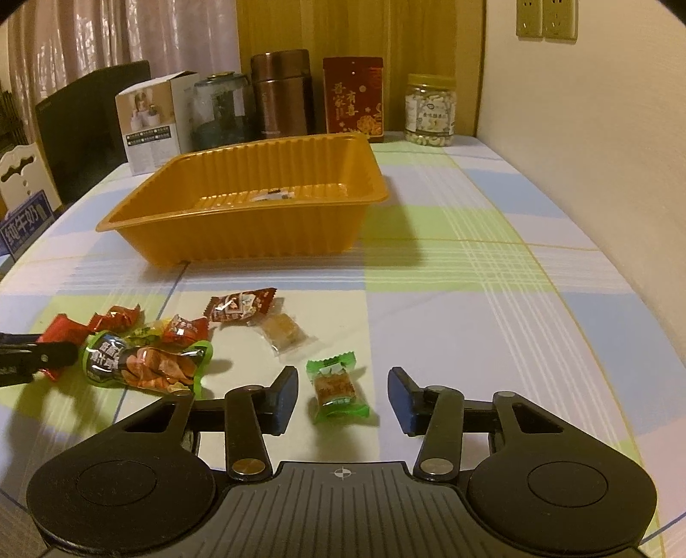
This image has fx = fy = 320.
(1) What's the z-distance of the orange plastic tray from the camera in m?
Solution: From the lens, the orange plastic tray is about 0.231 meters away.
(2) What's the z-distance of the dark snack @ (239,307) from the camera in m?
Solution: From the lens, the dark snack @ (239,307) is about 0.220 meters away.
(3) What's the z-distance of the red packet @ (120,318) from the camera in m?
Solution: From the lens, the red packet @ (120,318) is about 0.216 meters away.
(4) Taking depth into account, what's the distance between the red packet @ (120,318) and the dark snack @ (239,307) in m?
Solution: The actual distance between the red packet @ (120,318) and the dark snack @ (239,307) is close to 0.108 meters.
